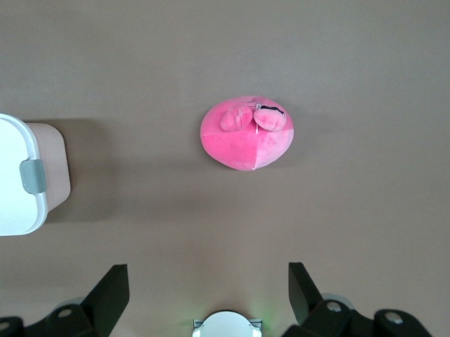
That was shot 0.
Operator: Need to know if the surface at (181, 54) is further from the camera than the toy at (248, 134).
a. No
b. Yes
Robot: b
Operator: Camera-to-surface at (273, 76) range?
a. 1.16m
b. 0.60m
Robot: b
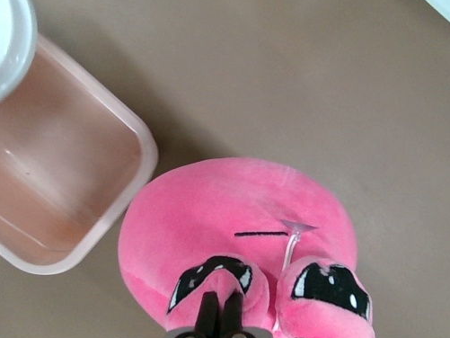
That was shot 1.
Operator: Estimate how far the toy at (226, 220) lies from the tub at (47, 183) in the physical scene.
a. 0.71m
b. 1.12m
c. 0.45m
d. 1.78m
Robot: c
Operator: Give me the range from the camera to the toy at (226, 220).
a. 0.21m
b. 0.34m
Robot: a
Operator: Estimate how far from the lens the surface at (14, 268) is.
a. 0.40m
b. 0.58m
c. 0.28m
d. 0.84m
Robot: b
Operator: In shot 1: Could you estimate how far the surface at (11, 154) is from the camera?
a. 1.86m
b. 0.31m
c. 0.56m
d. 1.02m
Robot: c
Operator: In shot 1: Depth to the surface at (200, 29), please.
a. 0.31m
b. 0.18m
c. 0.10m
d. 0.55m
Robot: d
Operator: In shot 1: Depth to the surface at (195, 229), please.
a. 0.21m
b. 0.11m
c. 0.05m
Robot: a
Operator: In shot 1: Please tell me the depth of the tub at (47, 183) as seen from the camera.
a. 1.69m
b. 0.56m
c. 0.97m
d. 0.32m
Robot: b
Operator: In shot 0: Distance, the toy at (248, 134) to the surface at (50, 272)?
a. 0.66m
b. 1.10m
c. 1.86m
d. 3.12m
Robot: a
